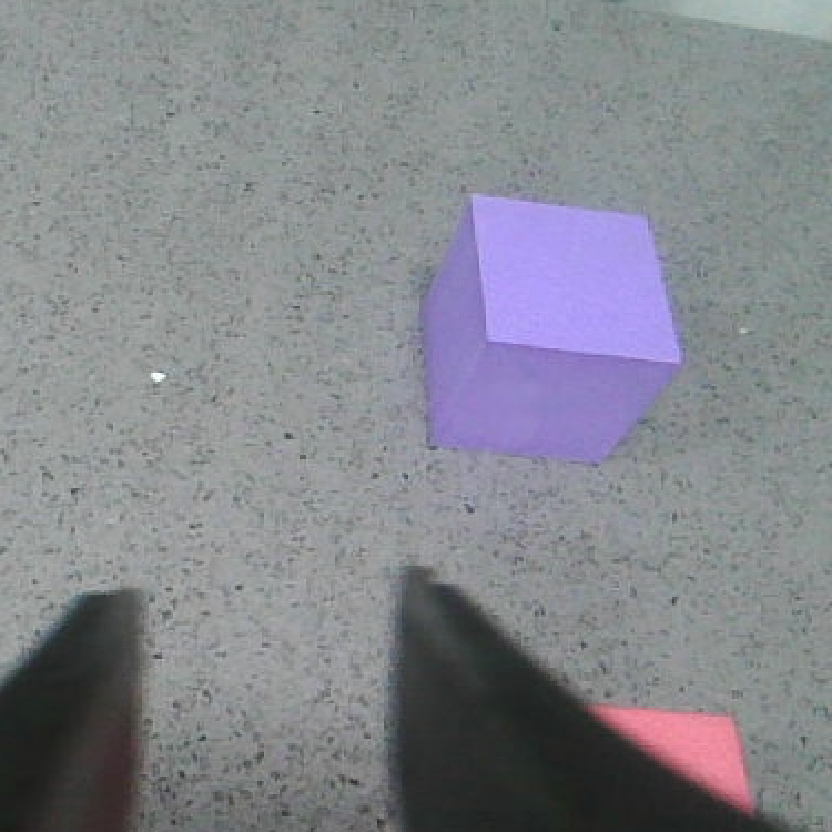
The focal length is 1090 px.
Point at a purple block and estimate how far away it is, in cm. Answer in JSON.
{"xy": [546, 320], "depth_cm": 33.0}
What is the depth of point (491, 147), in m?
0.463
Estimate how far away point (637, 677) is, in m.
0.333
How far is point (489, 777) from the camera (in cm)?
8.6
